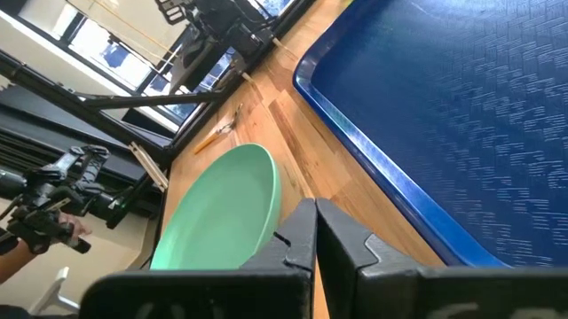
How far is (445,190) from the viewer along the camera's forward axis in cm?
21.1

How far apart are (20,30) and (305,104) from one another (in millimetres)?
3819

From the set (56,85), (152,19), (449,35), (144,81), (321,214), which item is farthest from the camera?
(144,81)

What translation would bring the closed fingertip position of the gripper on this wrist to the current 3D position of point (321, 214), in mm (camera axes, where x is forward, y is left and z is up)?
(-21, 1, 2)

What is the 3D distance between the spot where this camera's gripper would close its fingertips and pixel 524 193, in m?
0.15

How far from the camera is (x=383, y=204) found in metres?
0.24

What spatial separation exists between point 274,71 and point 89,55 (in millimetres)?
3464

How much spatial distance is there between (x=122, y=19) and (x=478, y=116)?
340.4 centimetres

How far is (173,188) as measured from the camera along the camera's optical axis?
0.65 meters

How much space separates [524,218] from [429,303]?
181mm

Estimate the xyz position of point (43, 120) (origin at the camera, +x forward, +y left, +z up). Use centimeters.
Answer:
(240.0, 207.8, 33.5)

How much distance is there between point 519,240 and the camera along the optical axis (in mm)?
165

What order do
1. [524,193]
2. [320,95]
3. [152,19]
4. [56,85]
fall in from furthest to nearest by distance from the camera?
[152,19] > [56,85] > [320,95] > [524,193]

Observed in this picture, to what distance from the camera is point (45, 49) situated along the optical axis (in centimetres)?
295.9

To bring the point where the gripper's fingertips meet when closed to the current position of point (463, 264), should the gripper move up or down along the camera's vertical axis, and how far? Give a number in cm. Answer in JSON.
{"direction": "down", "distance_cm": 3.9}

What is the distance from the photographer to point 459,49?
0.891 ft

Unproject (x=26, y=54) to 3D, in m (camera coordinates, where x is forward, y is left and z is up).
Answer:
(2.915, 2.692, 1.087)

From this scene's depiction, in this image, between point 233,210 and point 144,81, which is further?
point 144,81

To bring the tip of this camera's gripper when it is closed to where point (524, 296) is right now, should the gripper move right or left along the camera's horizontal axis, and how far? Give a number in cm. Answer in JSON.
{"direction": "right", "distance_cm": 1.8}

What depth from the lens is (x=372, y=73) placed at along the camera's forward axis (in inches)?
13.75

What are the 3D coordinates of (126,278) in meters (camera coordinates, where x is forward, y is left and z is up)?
(0.034, 0.019, -0.014)

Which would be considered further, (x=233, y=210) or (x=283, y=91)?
(x=283, y=91)

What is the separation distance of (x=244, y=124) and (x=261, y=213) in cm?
24.5

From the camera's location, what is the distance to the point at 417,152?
0.24 meters

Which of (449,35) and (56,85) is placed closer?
(449,35)

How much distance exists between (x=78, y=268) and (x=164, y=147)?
77.74 inches

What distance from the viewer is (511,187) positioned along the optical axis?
182 mm
